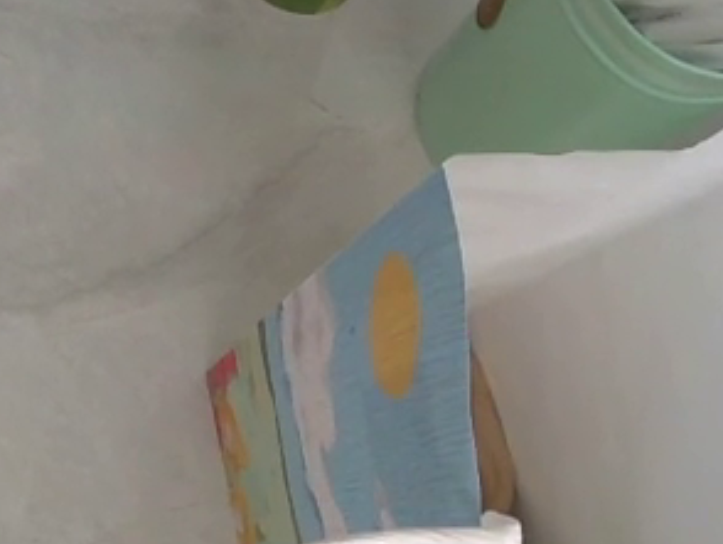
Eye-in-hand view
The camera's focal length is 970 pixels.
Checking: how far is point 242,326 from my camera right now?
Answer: 43.9cm
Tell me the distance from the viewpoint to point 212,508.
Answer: 41.5cm
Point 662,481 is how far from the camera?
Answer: 30.8cm
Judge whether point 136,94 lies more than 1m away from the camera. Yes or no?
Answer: no
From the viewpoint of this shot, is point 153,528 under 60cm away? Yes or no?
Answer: yes
